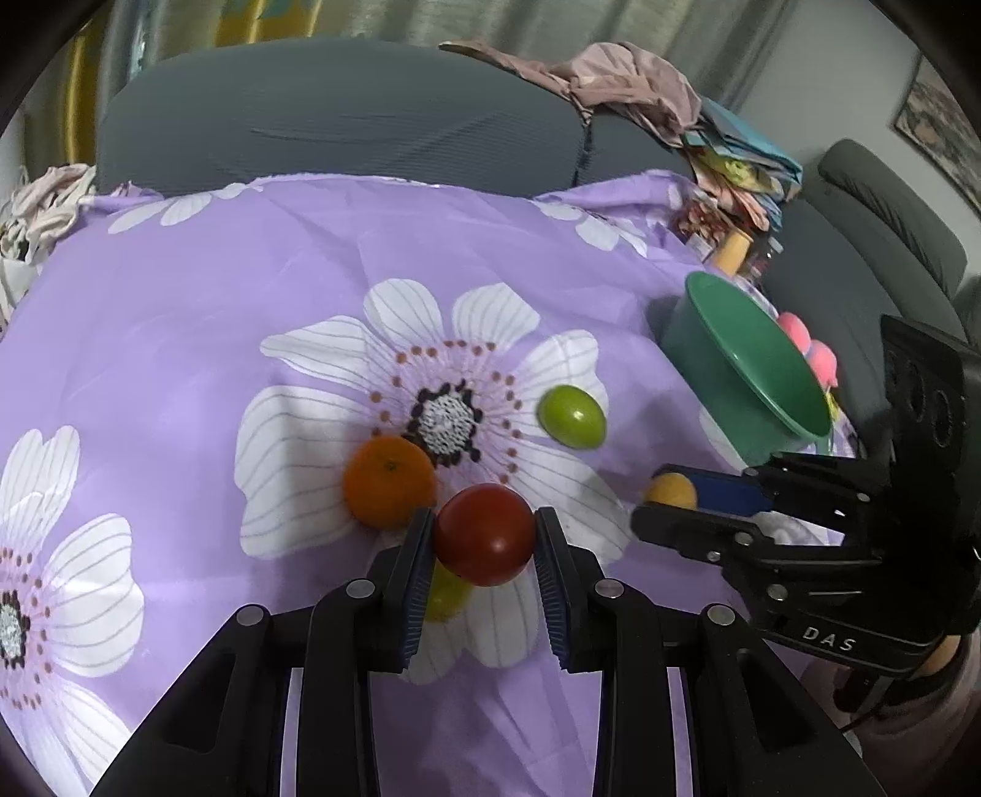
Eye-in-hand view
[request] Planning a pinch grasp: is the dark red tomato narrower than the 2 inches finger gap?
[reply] Yes.
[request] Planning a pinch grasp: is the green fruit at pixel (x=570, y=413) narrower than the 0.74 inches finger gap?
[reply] No.
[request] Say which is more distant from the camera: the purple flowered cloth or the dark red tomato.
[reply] purple flowered cloth
